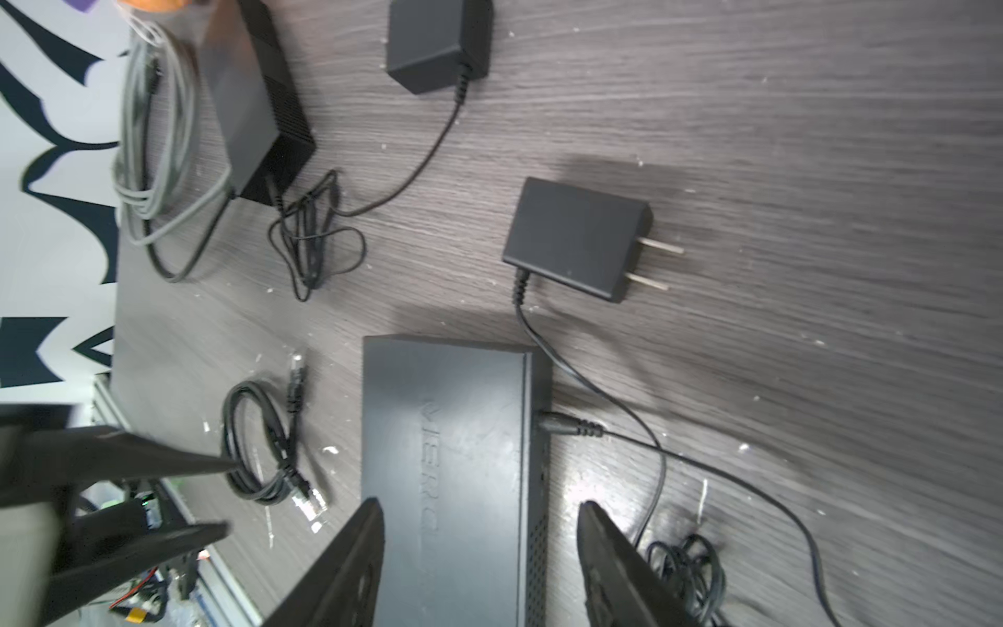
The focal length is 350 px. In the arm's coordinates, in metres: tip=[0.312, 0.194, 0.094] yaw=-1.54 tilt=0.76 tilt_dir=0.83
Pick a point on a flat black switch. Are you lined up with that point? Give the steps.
Flat black switch: pixel (451, 434)
Where the gripper would land if lowered vertically: (574, 439)
Offset right in the picture ≈ -0.050 m
Offset up in the picture ≈ 0.001 m
Picture right, in the arm's axes = (cos(yaw), sin(yaw)) = (cos(-1.54), sin(-1.54)) = (0.031, -1.000)
Picture up, in the arm's axes = (-sin(yaw), cos(yaw)) = (1.000, 0.031)
Move = offset right * picture right + offset up * picture up = -0.050 * (0.031, -1.000) + 0.001 * (1.000, 0.031) = (-0.001, 0.050) m
Target = tip + move = (0.312, 0.194) + (-0.001, 0.050) = (0.311, 0.244) m
Length of the move = sqrt((-0.001)^2 + 0.050^2) = 0.050 m
Lined up (within 0.02 m)? 0.050 >= 0.02, so no
